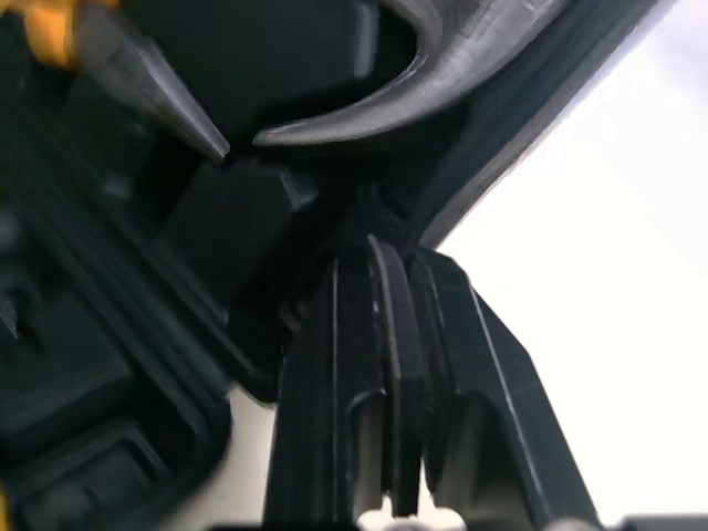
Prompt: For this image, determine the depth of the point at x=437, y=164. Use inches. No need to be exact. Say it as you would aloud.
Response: Four inches

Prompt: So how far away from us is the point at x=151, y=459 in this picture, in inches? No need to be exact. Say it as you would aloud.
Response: Four inches

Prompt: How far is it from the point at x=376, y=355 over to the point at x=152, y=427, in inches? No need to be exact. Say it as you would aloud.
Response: Three inches

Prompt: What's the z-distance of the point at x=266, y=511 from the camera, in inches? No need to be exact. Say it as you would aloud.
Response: Two inches

